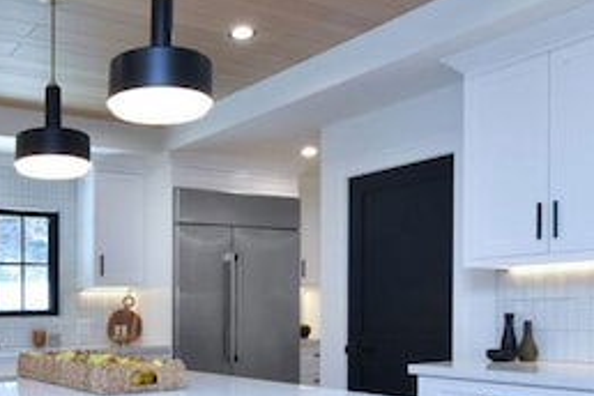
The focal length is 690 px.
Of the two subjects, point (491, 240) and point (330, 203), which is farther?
point (330, 203)

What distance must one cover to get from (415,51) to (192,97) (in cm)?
165

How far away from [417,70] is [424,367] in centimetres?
143

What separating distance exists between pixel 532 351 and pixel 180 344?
2.41 m

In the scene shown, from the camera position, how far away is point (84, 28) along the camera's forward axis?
10.8 ft

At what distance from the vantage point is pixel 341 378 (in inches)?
172

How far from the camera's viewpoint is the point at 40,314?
16.0ft

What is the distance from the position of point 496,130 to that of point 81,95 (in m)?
2.37

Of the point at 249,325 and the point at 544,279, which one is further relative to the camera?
the point at 249,325

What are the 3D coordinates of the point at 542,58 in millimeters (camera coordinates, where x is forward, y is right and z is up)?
(3413, 986, 566)

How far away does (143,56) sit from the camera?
1.99 m

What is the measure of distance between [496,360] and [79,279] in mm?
2936

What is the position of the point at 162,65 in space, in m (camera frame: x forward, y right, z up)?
(1.98, -0.39, 0.37)

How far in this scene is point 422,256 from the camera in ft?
13.4

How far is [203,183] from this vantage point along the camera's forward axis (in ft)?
17.4

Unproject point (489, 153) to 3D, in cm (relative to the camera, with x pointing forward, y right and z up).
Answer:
(356, 83, 18)

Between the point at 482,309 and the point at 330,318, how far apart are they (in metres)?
1.02

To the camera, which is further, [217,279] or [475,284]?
[217,279]

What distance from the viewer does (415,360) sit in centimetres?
401

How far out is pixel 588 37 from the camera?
3285 millimetres

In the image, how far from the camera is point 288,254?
220 inches

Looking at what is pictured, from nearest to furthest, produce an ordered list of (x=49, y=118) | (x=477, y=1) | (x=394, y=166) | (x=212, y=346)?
(x=49, y=118) < (x=477, y=1) < (x=394, y=166) < (x=212, y=346)

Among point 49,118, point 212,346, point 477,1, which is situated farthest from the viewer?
point 212,346
